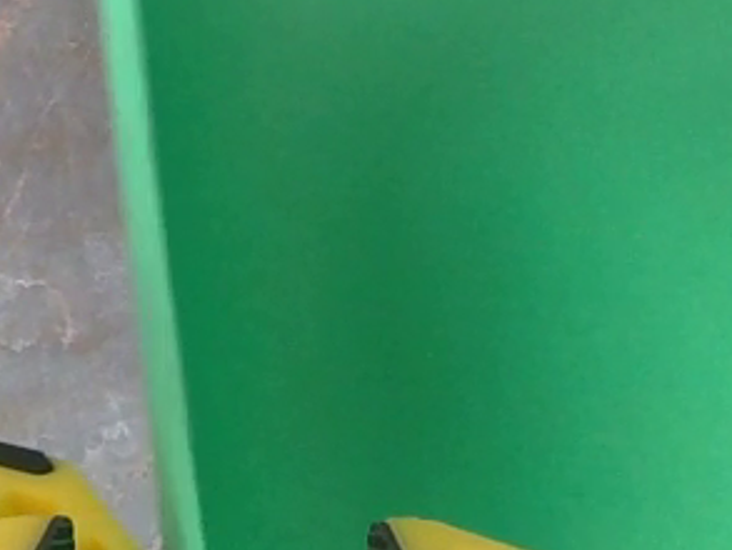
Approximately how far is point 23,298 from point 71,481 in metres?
0.188

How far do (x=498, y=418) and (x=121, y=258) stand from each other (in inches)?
5.41

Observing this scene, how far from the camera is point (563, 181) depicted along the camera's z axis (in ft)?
0.476

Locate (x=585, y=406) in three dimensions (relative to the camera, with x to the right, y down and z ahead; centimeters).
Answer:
(3.1, 1.9, 14.9)

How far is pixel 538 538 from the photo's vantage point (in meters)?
0.159

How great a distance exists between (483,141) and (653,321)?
0.119 feet

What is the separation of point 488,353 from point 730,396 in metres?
0.037

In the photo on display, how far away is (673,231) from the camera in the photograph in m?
0.136

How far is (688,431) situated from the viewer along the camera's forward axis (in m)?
0.139

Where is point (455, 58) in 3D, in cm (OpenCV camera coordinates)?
(1.4, -3.4, 15.5)

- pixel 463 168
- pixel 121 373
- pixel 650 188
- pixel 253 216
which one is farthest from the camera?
pixel 121 373

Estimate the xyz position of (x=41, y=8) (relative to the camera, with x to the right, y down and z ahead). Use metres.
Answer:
(-0.097, -0.079, 0.276)

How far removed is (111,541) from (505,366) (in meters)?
0.065

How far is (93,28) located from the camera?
0.833 ft

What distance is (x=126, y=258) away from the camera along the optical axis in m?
0.262

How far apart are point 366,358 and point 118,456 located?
0.139 m

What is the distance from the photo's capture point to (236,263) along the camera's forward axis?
17.9 cm

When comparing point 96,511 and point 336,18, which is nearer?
point 96,511

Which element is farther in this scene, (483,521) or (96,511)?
(483,521)

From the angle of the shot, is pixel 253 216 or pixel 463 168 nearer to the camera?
pixel 463 168

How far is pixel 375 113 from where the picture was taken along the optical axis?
0.547 feet

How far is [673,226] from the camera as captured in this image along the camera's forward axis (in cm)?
13.6

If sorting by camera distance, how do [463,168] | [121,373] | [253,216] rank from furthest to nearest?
[121,373]
[253,216]
[463,168]
